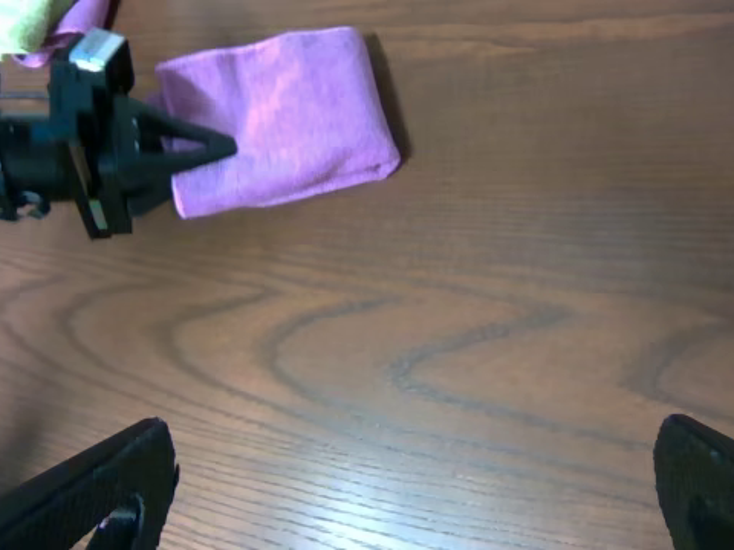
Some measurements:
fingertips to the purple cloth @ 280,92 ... 12.0 in.
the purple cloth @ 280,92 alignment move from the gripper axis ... Left by 3.5 in and up by 1.7 in.
